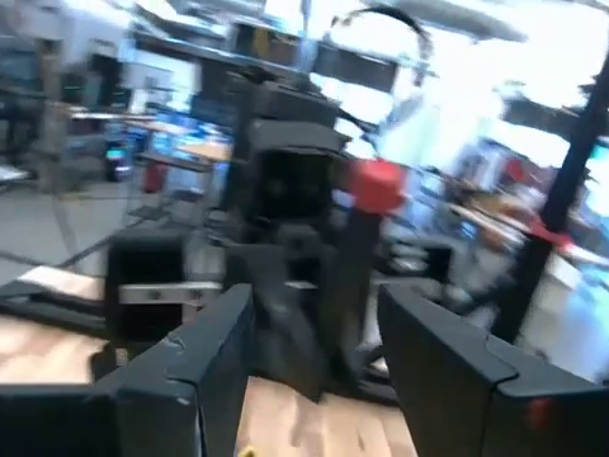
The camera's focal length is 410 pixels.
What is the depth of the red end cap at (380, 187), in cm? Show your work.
Physical size ~ 1.3 cm
Endpoints: (352, 187), (402, 187)
Size in the image = 402 - 352 = 50 px
Distance from the camera = focal length * physical size / size in the image = 410 * 1.3 / 50 = 10.7 cm
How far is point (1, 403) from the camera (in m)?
0.035
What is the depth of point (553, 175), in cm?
53.1
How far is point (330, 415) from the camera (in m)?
0.562
